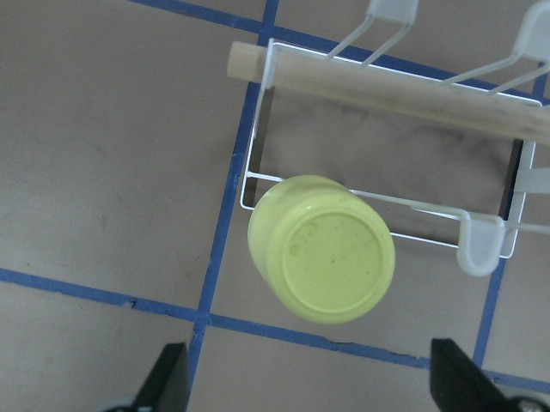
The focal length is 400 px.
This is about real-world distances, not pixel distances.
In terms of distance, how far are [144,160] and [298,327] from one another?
0.606ft

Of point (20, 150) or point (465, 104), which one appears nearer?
point (465, 104)

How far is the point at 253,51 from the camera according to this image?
0.491 ft

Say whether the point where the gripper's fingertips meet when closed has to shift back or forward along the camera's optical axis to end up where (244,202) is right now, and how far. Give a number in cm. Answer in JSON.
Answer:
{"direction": "forward", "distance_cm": 16.2}

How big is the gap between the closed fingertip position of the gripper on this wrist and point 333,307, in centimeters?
2.2

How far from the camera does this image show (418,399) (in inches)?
13.32

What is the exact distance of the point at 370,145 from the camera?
327 millimetres

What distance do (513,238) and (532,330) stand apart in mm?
84

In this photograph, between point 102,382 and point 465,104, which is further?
point 102,382

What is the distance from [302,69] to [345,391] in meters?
0.282

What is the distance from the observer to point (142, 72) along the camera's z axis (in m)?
0.315

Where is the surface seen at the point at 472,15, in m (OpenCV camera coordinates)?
(0.162, -0.158, 0.329)

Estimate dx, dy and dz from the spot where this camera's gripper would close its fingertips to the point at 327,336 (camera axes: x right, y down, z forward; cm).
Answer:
(3.1, 5.1, 17.2)

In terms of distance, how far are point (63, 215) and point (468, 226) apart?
290 mm

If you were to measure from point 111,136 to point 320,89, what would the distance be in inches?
8.67

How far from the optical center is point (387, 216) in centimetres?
33.0

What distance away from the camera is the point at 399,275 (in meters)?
0.334

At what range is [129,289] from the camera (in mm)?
321

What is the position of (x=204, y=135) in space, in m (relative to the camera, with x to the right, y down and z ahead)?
(-0.058, -0.057, 0.320)

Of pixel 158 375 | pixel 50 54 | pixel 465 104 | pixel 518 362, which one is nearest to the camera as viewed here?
pixel 158 375

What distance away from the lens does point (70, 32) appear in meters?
0.311

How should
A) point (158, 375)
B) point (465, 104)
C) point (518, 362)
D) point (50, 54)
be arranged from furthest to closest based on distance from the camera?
point (518, 362), point (50, 54), point (465, 104), point (158, 375)

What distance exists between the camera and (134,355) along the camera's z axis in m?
0.324

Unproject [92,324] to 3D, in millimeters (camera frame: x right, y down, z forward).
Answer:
(-148, 96, 321)

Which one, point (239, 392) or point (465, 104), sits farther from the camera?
point (239, 392)

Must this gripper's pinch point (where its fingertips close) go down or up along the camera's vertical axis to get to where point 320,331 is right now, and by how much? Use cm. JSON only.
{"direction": "down", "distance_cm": 4.7}

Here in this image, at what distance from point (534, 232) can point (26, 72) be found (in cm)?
43.4
